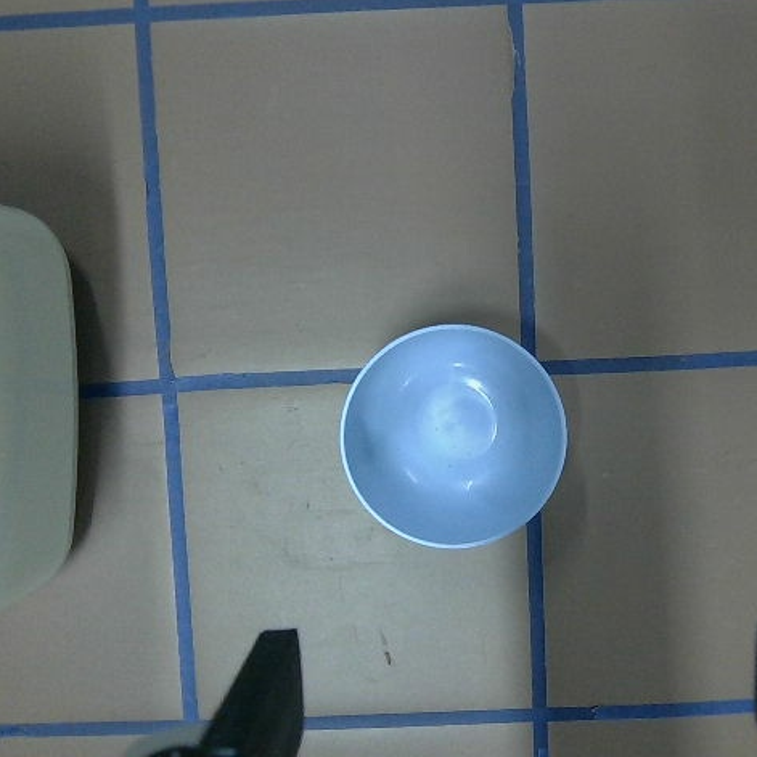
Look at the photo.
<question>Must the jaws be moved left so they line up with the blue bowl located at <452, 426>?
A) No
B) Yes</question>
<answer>B) Yes</answer>
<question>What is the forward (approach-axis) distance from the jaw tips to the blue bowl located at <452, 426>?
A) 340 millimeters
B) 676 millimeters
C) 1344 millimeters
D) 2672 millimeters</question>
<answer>A) 340 millimeters</answer>
